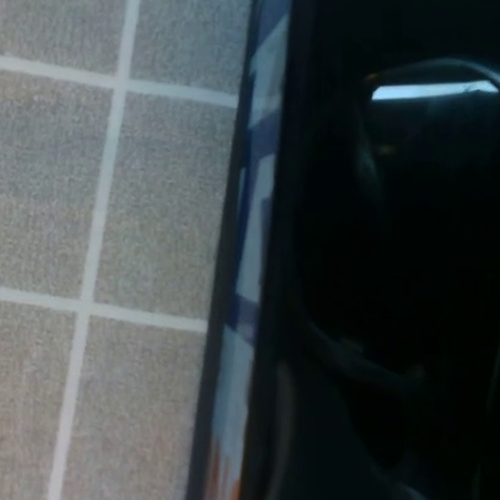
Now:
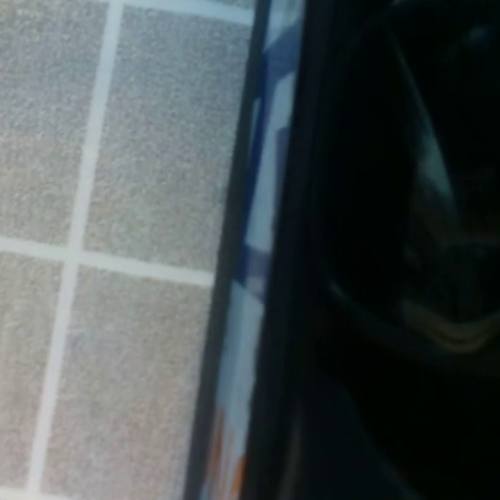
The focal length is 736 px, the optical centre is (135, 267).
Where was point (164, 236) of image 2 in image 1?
[164, 289]
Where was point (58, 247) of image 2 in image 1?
[71, 300]
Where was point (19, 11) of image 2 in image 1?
[35, 97]
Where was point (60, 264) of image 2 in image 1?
[74, 315]
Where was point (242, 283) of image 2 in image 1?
[234, 329]
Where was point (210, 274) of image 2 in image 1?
[205, 322]
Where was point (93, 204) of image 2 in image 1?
[102, 262]
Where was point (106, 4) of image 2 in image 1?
[111, 90]
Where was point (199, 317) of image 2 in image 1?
[196, 360]
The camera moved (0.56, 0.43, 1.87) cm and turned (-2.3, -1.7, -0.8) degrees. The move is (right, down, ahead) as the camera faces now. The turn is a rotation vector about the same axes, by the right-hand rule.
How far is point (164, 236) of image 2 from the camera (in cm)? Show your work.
Same point in image 1: (164, 289)
Lens distortion: small
Corrected for the turn = (164, 289) rotated by (2.3, 1.7, 0.8) degrees = (186, 260)
Parallax in y = 260 - 236 = 24 px
Pixels from centre = 260 - 267 = -7 px
Depth = (focal length * move down - pixels from centre * move ahead) / parallax = (736 * 0.43 - (-7) * 1.87) / 24 = (316.48 - (-13.09)) / 24 = 329.57 / 24 = 13.7 cm
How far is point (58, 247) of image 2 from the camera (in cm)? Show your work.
Same point in image 1: (71, 300)
Lens distortion: small
Corrected for the turn = (71, 300) rotated by (2.3, 1.7, 0.8) degrees = (93, 270)
Parallax in x = 93 - 58 = 35 px
Pixels from centre = 93 - 135 = -42 px
Depth = (focal length * move right - pixels from centre * move ahead) / parallax = (736 * 0.56 - (-42) * 1.87) / 35 = (412.16 - (-78.54)) / 35 = 490.7 / 35 = 14.0 cm
